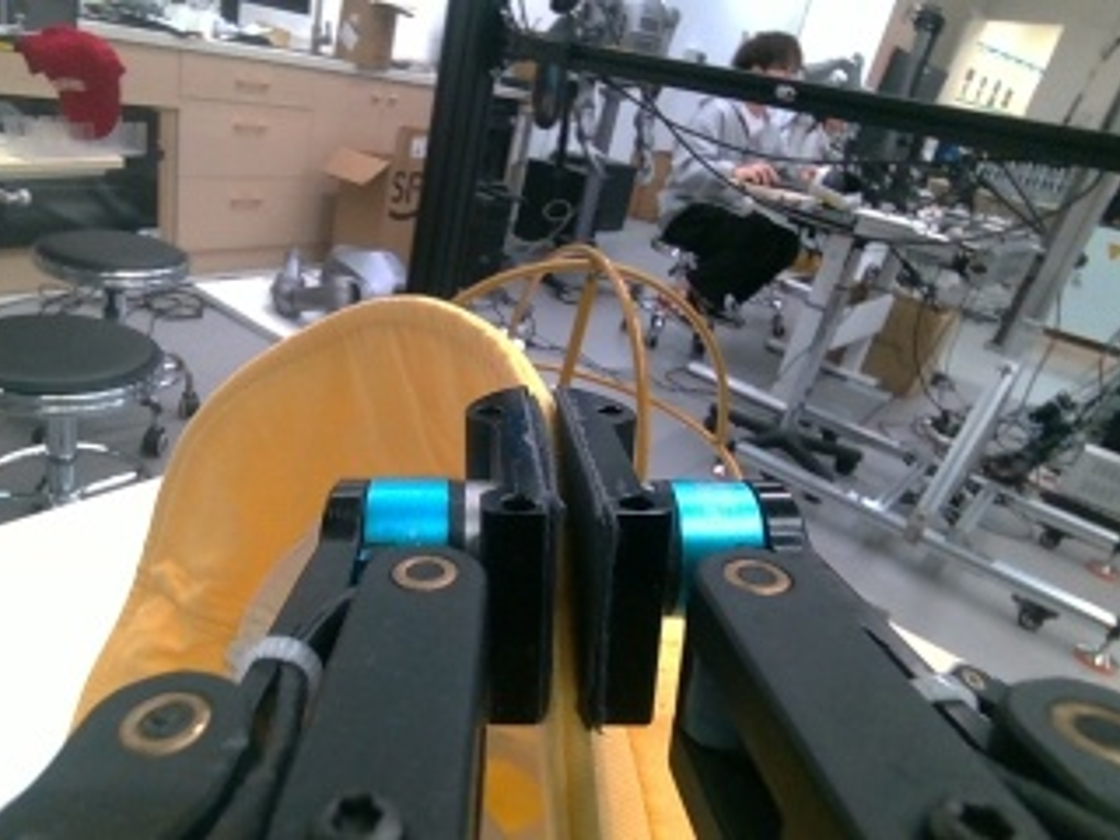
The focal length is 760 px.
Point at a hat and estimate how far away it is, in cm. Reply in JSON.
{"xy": [64, 50], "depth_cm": 146.0}
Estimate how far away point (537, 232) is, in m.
4.319
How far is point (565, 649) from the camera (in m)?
0.087
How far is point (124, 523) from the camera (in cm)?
50.5
